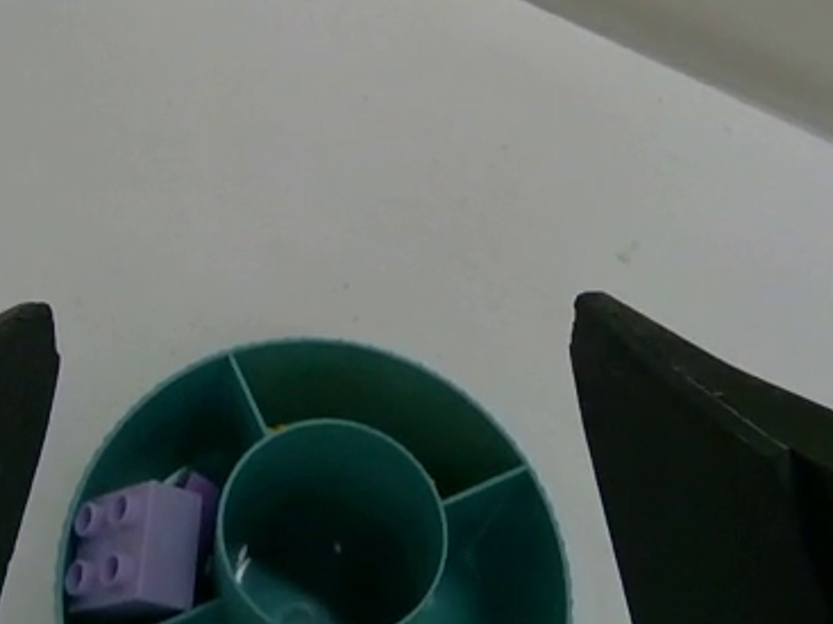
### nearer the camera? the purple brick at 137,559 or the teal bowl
The purple brick.

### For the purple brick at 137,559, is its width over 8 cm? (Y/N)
N.

